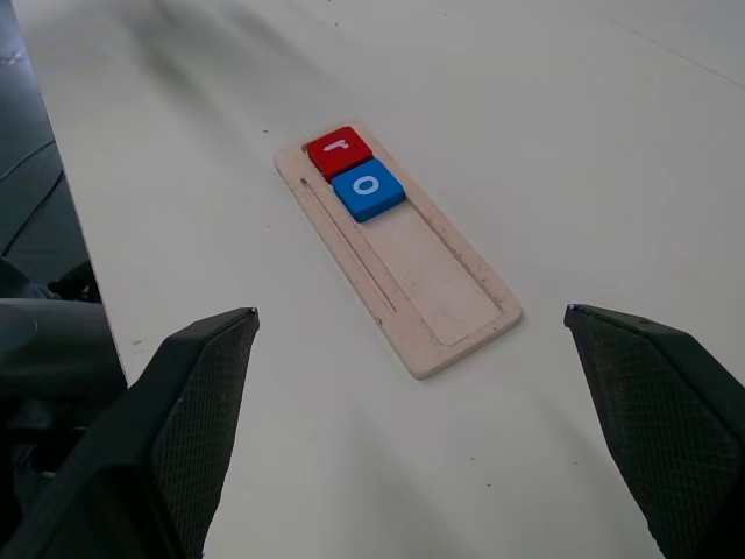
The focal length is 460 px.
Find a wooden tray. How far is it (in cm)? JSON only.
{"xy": [438, 302], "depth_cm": 21.6}
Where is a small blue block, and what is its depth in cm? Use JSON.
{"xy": [368, 191], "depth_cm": 24.7}
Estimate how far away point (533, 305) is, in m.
0.21
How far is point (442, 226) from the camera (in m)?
0.24
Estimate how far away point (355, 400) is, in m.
0.20
